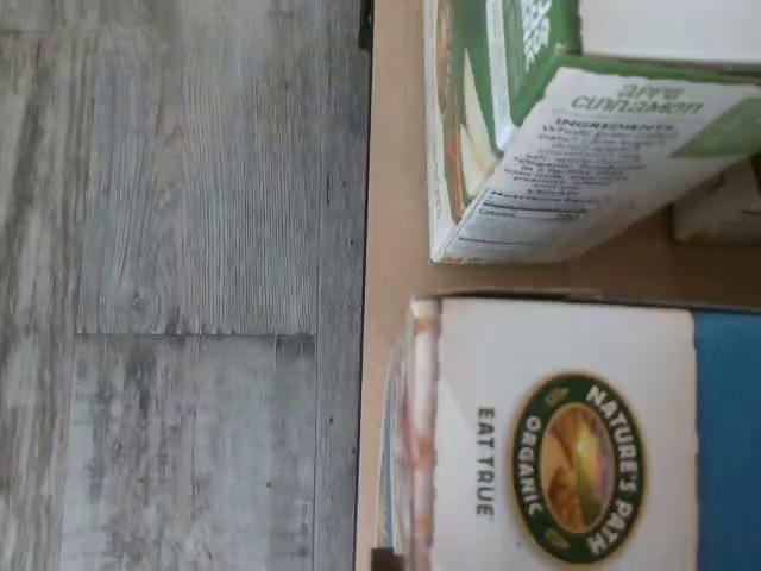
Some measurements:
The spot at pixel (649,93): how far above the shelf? It's 19.2 cm up.
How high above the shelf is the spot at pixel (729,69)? Its height is 20.0 cm.
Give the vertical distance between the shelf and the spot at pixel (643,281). It's 0.0 cm up.
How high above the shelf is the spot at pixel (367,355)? Its height is 0.0 cm.
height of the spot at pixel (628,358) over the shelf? It's 20.1 cm up.
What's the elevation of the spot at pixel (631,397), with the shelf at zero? It's 20.1 cm up.
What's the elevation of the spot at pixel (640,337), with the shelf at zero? Its height is 20.1 cm.
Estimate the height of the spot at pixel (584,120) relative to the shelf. Its height is 17.8 cm.
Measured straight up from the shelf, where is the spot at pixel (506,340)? Its height is 20.1 cm.
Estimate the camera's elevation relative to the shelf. It's 32.0 cm up.
